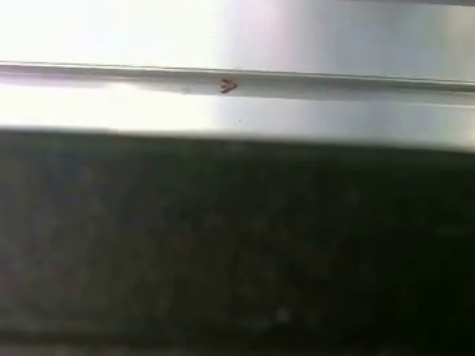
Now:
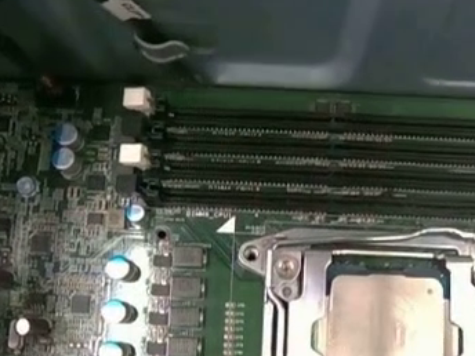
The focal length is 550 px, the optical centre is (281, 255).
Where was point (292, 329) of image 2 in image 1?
out of view
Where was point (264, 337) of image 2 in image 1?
out of view
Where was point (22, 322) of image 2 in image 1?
out of view
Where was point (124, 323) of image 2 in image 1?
out of view
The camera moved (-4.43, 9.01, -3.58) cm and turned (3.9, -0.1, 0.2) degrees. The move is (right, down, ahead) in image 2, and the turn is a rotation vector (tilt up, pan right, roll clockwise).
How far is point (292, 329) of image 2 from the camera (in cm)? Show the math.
Same point in image 1: out of view, so can't triangulate
Depth by eye ~ 18.5 cm
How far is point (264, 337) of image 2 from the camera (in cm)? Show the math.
Same point in image 1: out of view, so can't triangulate
Depth by eye ~ 18.5 cm
